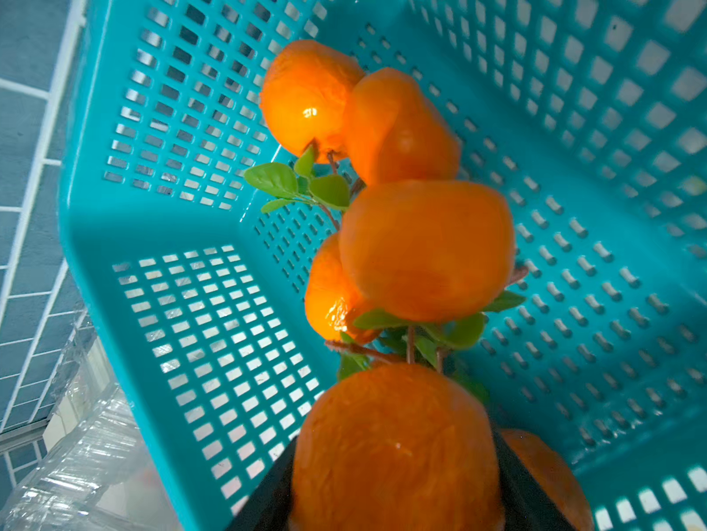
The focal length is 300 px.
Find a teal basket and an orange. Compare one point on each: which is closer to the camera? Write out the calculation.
Teal basket: pixel (627, 113), depth ≈ 9.8 cm
Orange: pixel (397, 465), depth ≈ 7.0 cm
Comparison: 7.0 < 9.8
Closer: orange
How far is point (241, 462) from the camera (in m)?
0.17
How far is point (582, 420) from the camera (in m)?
0.15
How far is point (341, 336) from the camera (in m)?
0.14
